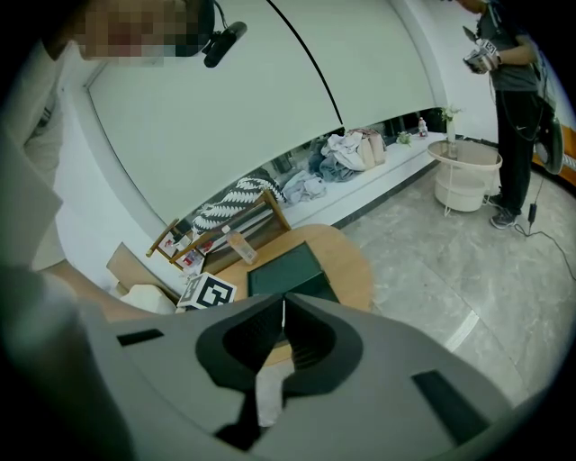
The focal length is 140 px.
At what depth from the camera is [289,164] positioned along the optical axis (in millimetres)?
1301

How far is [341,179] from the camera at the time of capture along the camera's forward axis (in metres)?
0.986

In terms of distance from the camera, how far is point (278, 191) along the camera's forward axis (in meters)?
0.705

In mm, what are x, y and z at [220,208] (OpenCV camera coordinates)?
(-276, -85, 545)

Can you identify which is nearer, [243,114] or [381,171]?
[243,114]

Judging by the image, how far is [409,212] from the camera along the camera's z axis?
0.929m

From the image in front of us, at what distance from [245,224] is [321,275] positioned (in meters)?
0.914

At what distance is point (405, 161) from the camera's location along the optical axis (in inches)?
38.34

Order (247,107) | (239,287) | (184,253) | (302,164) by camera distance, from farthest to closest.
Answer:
(302,164)
(247,107)
(184,253)
(239,287)

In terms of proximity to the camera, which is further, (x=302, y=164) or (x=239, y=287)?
(x=302, y=164)

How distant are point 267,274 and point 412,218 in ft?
3.929

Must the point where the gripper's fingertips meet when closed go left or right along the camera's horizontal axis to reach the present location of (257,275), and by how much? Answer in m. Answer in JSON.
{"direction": "left", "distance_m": 0.092}

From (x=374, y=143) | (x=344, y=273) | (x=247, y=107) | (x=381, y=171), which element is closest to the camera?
(x=344, y=273)

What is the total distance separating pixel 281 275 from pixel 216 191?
888mm

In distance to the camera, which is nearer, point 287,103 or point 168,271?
point 287,103

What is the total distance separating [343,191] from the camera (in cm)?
99.5

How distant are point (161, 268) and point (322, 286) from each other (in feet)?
4.575

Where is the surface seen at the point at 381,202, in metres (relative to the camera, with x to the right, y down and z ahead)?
(0.916, -0.253, 1.144)

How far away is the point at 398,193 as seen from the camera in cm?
113.9

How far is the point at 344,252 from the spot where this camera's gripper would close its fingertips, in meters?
0.403

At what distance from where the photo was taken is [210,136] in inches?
30.78

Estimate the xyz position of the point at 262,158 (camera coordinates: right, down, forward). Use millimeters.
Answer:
(-176, -519, 946)

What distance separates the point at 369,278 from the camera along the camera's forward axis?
0.340m

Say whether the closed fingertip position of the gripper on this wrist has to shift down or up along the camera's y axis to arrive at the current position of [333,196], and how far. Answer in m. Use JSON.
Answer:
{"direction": "up", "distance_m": 0.296}

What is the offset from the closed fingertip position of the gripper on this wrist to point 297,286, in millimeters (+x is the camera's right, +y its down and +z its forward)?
(40, 112, 260)

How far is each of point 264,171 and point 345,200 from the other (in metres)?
0.772

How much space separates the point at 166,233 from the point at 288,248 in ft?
2.467
